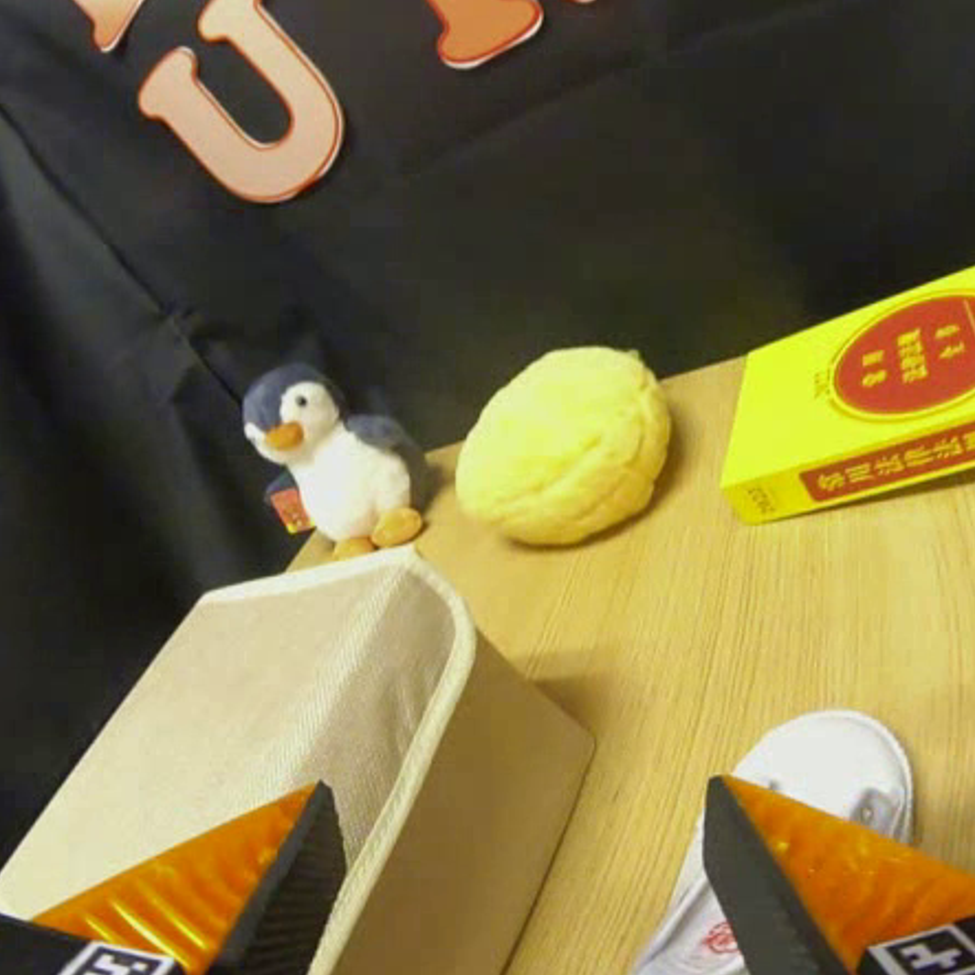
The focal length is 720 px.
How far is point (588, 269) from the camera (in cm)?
70.8
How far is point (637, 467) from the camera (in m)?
0.488
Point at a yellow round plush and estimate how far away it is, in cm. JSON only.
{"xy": [564, 454], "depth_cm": 48.0}
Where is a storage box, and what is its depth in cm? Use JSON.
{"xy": [329, 678], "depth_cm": 25.2}
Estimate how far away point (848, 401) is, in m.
0.413
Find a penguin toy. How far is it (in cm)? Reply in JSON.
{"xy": [359, 465], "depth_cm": 68.0}
